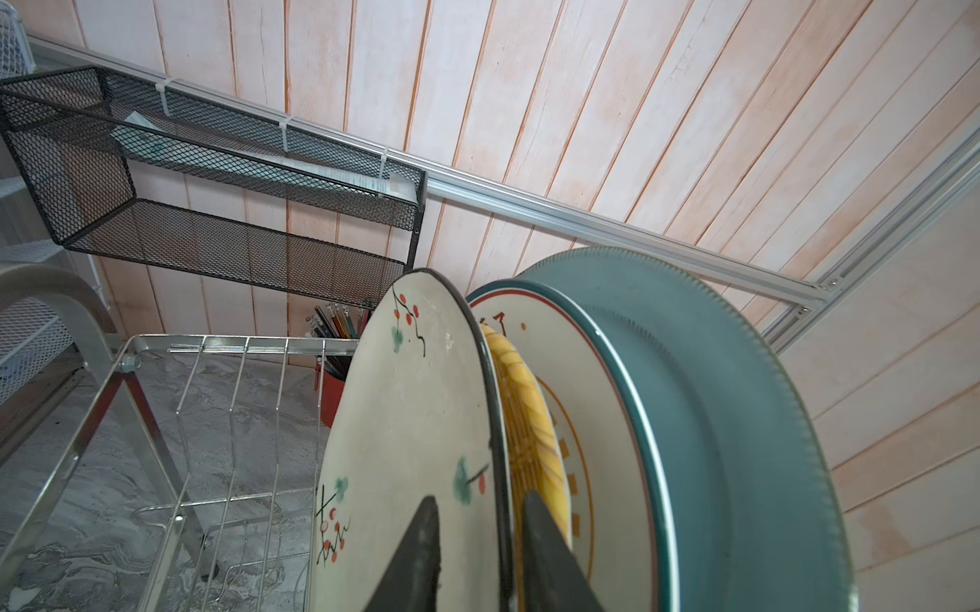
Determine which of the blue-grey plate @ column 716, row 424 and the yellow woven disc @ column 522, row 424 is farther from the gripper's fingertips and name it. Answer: The blue-grey plate
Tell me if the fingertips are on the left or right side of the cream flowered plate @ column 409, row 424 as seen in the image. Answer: Right
